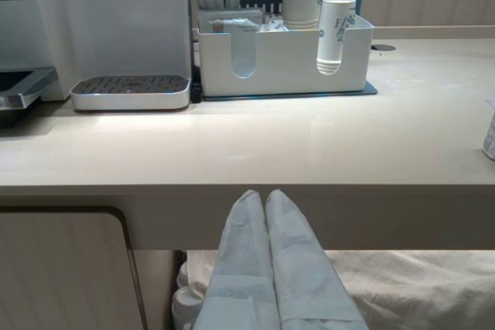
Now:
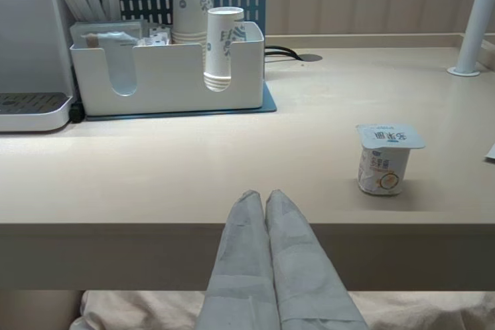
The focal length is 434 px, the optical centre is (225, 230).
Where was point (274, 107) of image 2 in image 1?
[374, 90]
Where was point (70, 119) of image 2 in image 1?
[190, 99]
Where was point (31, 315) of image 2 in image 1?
[154, 280]
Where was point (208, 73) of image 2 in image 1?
[319, 58]
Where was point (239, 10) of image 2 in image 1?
[352, 0]
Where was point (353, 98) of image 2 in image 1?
[443, 83]
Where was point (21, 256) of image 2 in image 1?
[187, 215]
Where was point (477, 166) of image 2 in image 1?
out of view
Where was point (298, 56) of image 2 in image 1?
[373, 46]
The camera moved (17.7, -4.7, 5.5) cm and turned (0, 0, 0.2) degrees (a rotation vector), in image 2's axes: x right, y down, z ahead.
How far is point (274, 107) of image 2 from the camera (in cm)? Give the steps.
Match in image 1: (374, 90)
Lens distortion: small
With the camera's turn undone = (374, 90) rotated by (0, 0, -0.2) degrees = (374, 89)
Parallax in x = 374 - 274 = 100 px
Pixels from centre = 374 - 225 = 149 px
Depth = (focal length * move right - pixels from centre * move ahead) / parallax = (434 * 17.7 - 149 * 5.5) / 100 = (7681.8 - 819.5) / 100 = 6862.3 / 100 = 68.6 cm
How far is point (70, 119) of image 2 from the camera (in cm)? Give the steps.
Match in image 1: (190, 99)
Lens distortion: small
With the camera's turn undone = (190, 99) rotated by (0, 0, -0.2) degrees = (190, 99)
Parallax in x = 190 - 70 = 120 px
Pixels from centre = 190 - 225 = -35 px
Depth = (focal length * move right - pixels from centre * move ahead) / parallax = (434 * 17.7 - (-35) * 5.5) / 120 = (7681.8 - (-192.5)) / 120 = 7874.3 / 120 = 65.6 cm
